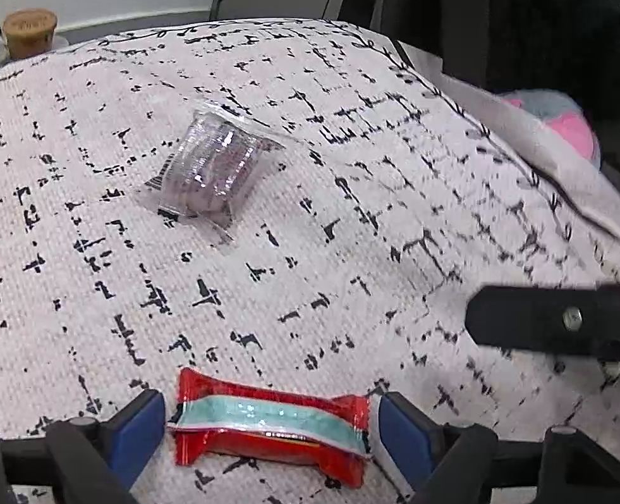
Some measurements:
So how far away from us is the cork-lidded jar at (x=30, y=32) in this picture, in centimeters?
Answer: approx. 83.0 centimeters
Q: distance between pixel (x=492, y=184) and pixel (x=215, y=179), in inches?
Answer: approx. 6.3 inches
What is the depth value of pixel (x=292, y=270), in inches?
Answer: approx. 7.9 inches
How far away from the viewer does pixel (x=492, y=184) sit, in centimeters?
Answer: approx. 25.8 centimeters
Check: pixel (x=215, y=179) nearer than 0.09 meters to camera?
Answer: no
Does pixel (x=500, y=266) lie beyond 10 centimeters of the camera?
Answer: yes
